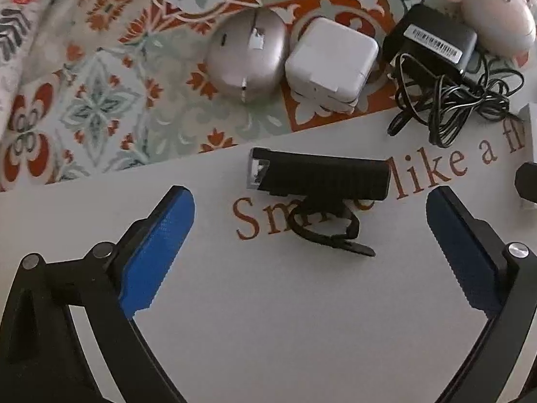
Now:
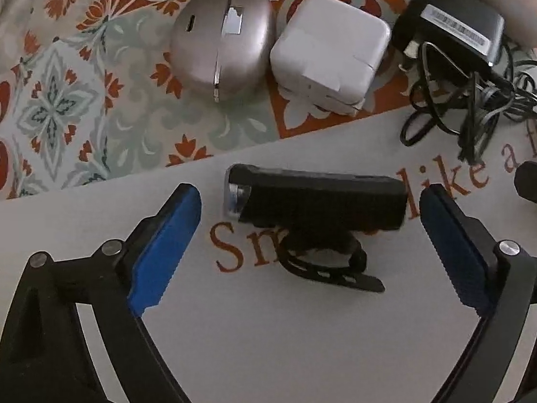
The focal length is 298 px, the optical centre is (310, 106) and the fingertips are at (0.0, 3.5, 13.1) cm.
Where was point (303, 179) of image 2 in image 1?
[308, 155]
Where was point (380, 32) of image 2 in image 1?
[370, 47]
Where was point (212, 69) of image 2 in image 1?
[240, 76]
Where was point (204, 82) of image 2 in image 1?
[233, 86]
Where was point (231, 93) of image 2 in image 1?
[254, 95]
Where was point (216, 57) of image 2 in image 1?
[244, 66]
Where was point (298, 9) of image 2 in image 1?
[307, 30]
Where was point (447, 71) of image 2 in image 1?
[427, 78]
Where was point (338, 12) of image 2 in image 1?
[338, 33]
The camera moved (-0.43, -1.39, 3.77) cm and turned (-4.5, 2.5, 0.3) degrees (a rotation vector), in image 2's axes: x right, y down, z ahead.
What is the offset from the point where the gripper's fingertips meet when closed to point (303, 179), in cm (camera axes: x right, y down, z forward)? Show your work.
Same point in image 1: (308, 155)
Lens distortion: small
With the camera's turn undone = (308, 155) rotated by (4.5, -2.5, -0.3) degrees = (295, 131)
Shift in y = 131 - 179 = -48 px
Pixels from centre = 131 - 106 = 25 px
Depth = (focal length × move down - pixels from centre × move ahead) / shift = (298 × (-1.39) - 25 × 3.77) / (-48) = (-414.22 - 94.25) / (-48) = -508.47 / (-48) = 10.6 cm
Right of the camera = (x - centre x) × depth / focal length = (303 - 310) × 10.6 / 298 = -0.2 cm
Down from the camera = (y - centre y) × depth / focal length = (179 - 106) × 10.6 / 298 = 2.6 cm
From the fingertips = (right, down, depth) - fingertips = (-0.2, 2.6, 10.6) - (0.0, 3.5, 13.1) = (-0.2, -0.9, -2.5) cm
Would the fingertips close on that exact spot? maybe
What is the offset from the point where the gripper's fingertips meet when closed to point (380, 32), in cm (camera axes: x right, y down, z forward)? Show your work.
Same point in image 1: (370, 47)
Lens distortion: small
With the camera's turn undone = (370, 47) rotated by (4.5, -2.5, -0.3) degrees = (357, 23)
Shift in x = 357 - 380 = -23 px
Pixels from centre = 357 - 310 = 47 px
Depth = (focal length × move right - pixels from centre × move ahead) / shift = (298 × (-0.43) - 47 × 3.77) / (-23) = (-128.14 - 177.19) / (-23) = -305.33 / (-23) = 13.3 cm
Right of the camera ≈ 3.3 cm
Down from the camera ≈ -3.5 cm
From the fingertips = (right, down, depth) - fingertips = (3.3, -3.5, 13.3) - (0.0, 3.5, 13.1) = (3.3, -7.0, 0.2) cm
Would the fingertips close on that exact spot? no
